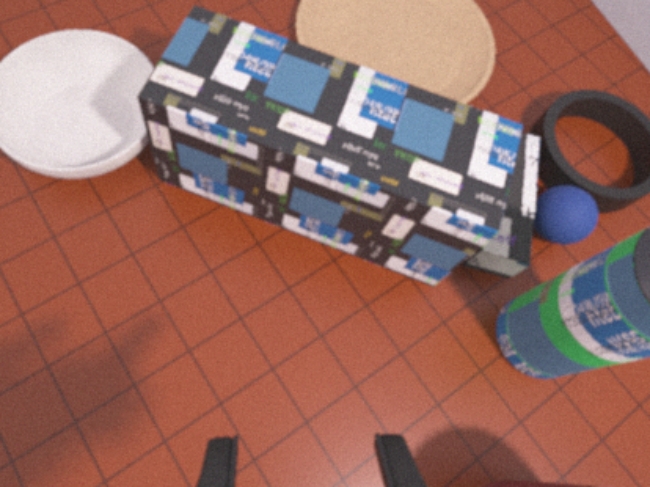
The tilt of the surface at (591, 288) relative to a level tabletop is 90°.
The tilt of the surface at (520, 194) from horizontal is 0°.
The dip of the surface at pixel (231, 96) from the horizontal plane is 0°.
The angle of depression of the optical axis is 67°.
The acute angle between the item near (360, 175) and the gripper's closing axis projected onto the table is 22°.
